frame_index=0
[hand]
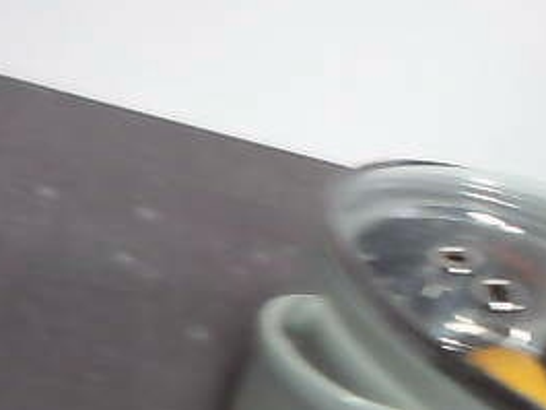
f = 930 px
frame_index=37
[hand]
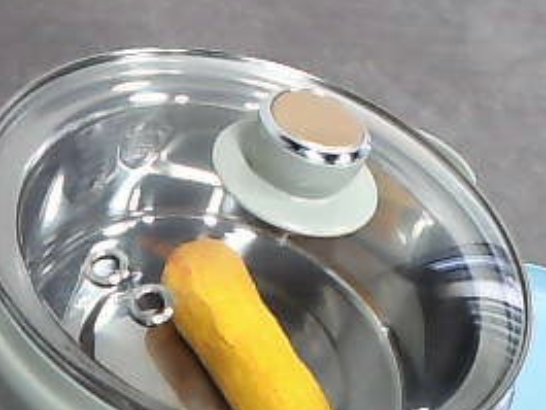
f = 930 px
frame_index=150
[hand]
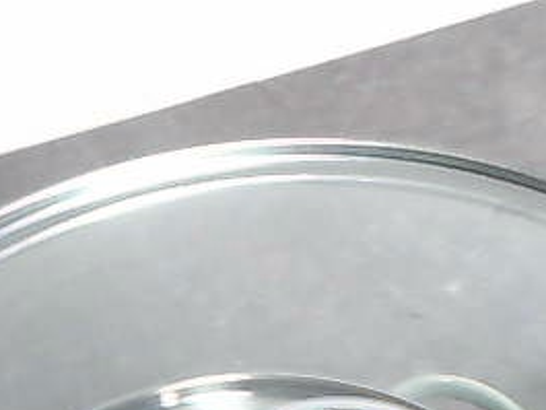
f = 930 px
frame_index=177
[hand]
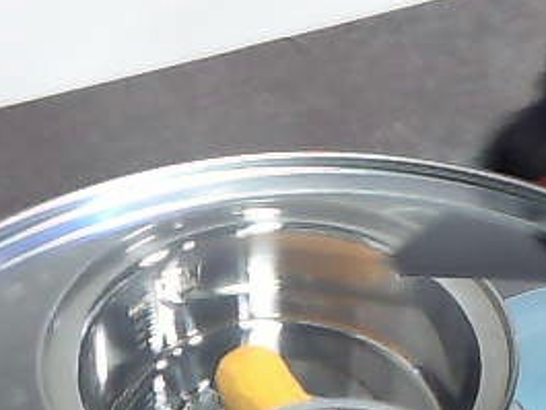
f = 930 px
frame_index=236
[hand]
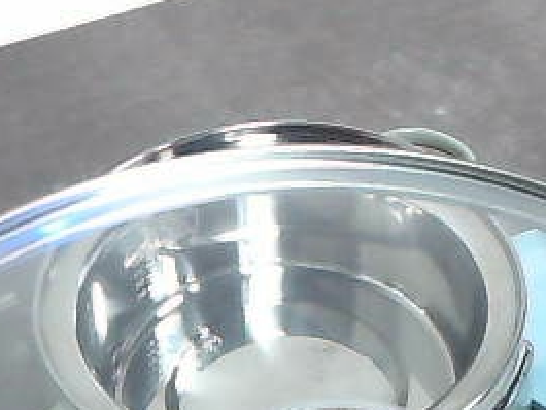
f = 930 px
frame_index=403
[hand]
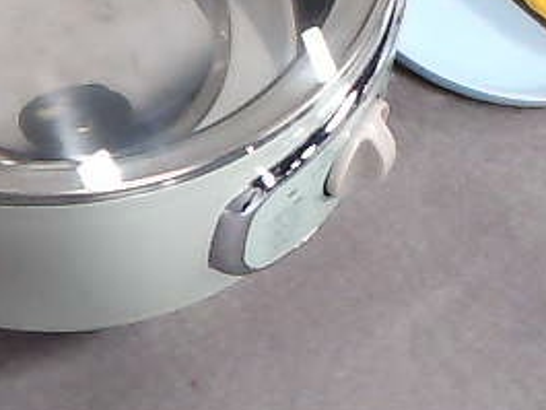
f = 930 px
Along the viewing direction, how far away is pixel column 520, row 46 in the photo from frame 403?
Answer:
Around 0.46 m.
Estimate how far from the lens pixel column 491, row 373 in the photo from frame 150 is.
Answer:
Close to 0.54 m.
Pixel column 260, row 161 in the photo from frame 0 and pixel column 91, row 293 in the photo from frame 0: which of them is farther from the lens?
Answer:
I think pixel column 260, row 161 in the photo from frame 0.
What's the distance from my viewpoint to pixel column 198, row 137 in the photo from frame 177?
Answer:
Its depth is about 0.84 m.
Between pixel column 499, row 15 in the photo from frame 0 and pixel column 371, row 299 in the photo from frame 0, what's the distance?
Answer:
Straight line: 0.58 m.
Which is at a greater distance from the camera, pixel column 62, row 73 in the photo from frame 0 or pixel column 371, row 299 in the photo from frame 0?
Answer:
Pixel column 62, row 73 in the photo from frame 0 is the more distant one.
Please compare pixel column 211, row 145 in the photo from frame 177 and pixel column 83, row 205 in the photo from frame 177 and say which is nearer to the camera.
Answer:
That would be pixel column 83, row 205 in the photo from frame 177.
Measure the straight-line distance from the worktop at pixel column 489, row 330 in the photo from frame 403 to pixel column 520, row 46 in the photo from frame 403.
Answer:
They're about 0.15 m apart.
